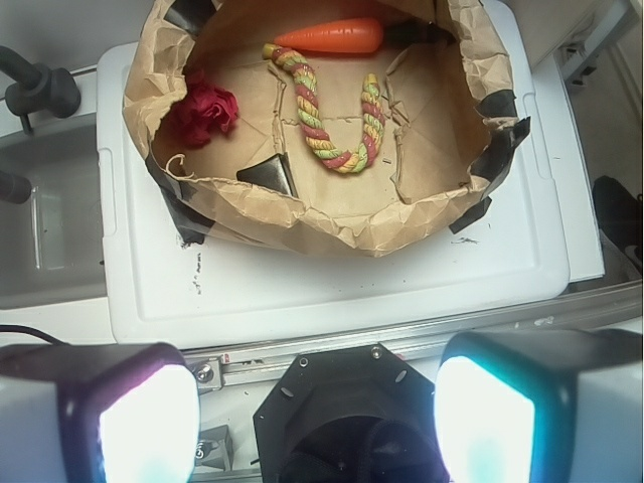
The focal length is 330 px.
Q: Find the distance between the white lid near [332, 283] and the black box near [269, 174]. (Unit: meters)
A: approx. 0.105m
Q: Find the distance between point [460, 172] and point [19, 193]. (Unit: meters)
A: approx. 0.430m
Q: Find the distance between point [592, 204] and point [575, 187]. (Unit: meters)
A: approx. 0.023m
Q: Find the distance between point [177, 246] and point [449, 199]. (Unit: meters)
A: approx. 0.223m
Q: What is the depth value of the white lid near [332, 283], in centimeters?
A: approx. 28.4cm
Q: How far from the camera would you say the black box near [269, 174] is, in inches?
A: approx. 10.3in
